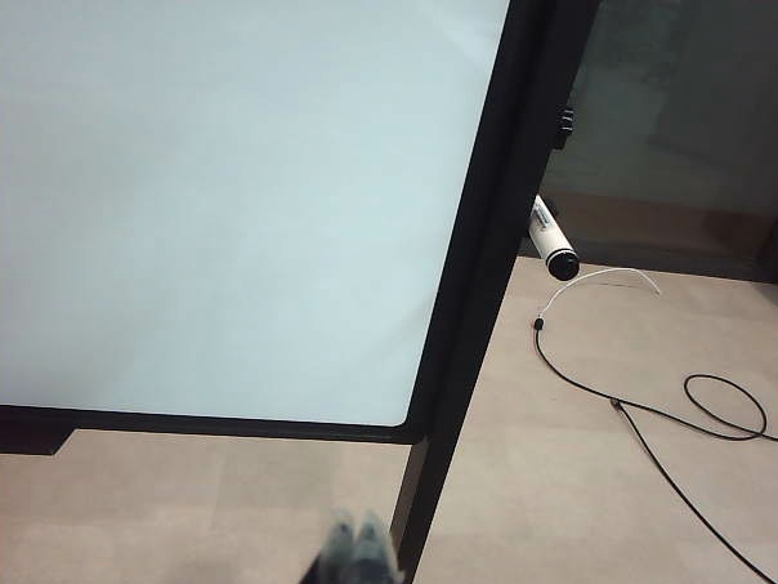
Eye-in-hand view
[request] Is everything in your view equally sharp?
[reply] No, the gripper tips at the bottom edge are blurry, while the rest is clearer.
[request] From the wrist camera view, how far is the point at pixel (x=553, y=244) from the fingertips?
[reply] 229 millimetres.
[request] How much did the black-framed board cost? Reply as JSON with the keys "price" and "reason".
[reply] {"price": null, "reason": "The price can't be told from the photo."}
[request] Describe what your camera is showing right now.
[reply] A blank whiteboard-like panel in a black frame stands over a beige floor, with a white cylinder with a black end and some thin cables to its right.
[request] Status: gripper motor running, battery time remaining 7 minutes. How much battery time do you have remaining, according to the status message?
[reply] I have 7 minutes of battery time remaining.
